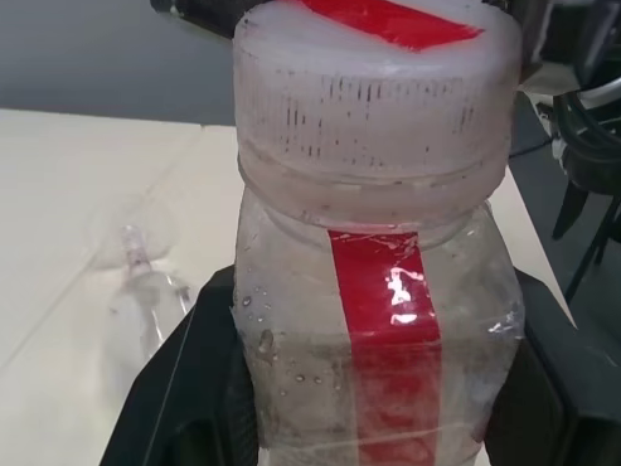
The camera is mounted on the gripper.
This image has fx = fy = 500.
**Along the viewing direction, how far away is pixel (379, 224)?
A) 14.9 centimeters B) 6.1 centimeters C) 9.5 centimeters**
B) 6.1 centimeters

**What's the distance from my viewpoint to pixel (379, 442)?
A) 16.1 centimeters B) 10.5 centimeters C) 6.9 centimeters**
C) 6.9 centimeters

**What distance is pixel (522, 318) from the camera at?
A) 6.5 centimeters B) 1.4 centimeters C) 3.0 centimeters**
A) 6.5 centimeters

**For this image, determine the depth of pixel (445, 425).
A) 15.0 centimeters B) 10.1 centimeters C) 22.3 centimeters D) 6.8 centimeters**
D) 6.8 centimeters

